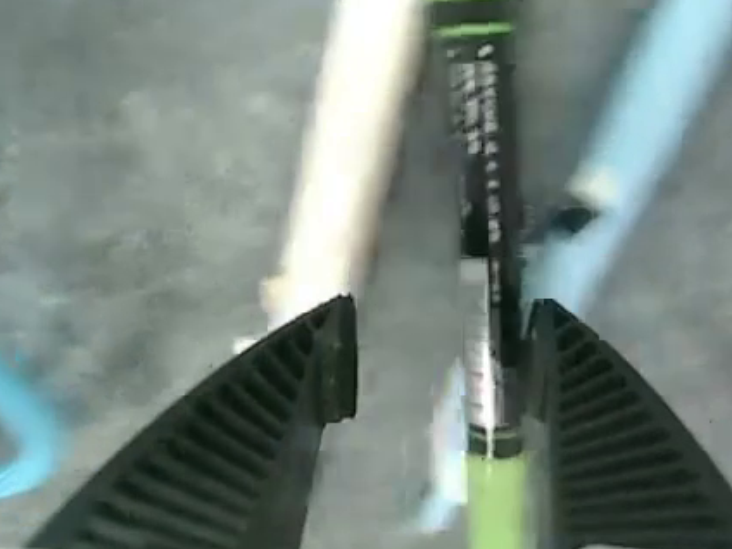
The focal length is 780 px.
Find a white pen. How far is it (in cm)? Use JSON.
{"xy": [356, 99], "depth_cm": 13.0}
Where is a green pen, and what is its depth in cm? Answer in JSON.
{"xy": [475, 133], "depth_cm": 12.7}
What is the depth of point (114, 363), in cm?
14.8
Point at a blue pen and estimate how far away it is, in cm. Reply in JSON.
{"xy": [682, 47], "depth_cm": 12.8}
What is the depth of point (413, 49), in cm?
13.0
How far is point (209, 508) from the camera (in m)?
0.09
